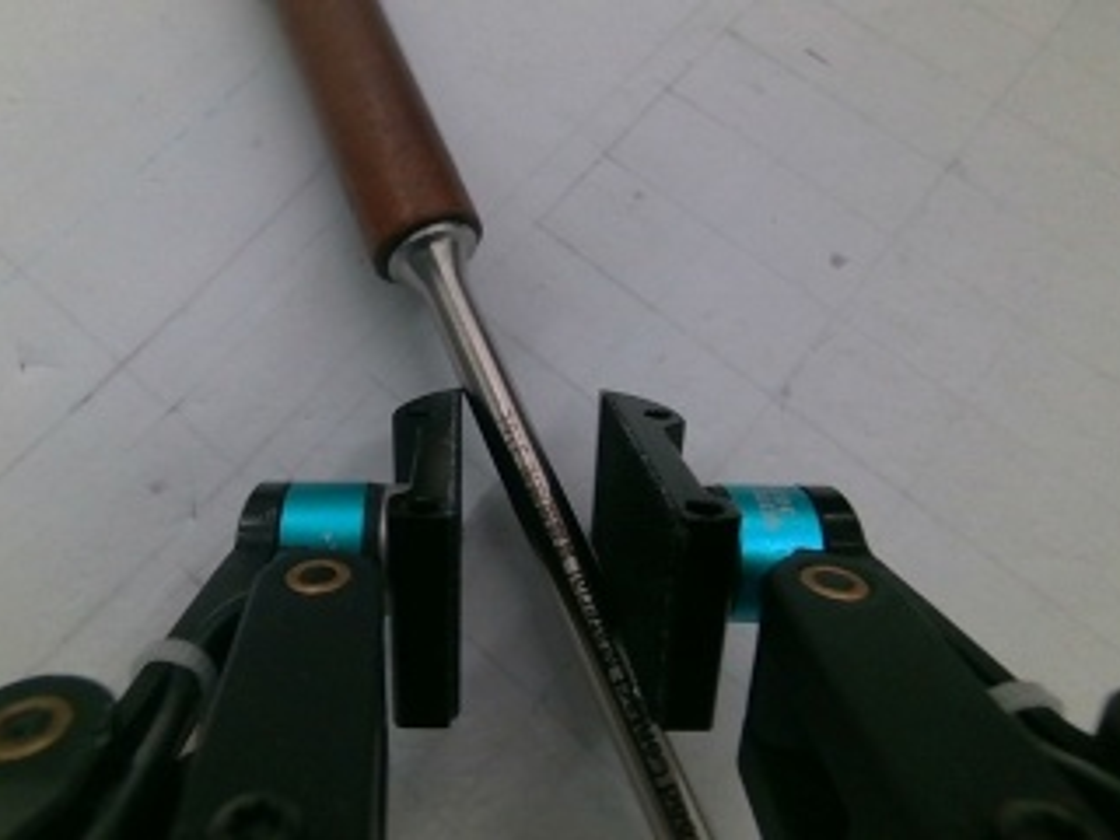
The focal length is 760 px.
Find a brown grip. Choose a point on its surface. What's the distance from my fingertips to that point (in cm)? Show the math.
Where the fingertips would meet: pixel (523, 470), depth ~ 11.4 cm
Brown grip: pixel (400, 173), depth ~ 10.4 cm
Forward = object depth - fingertip depth = 10.4 - 11.4 = -1.0 cm
Right of the fingertips ~ -1.8 cm
Down from the fingertips ~ -4.1 cm
Straight-line distance = sqrt(forward**2 + right**2 + down**2) = sqrt((-1.0)**2 + (-1.8)**2 + (-4.1)**2) = 4.6 cm
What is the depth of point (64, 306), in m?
0.12
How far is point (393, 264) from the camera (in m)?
0.10
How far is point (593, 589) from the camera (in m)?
0.09
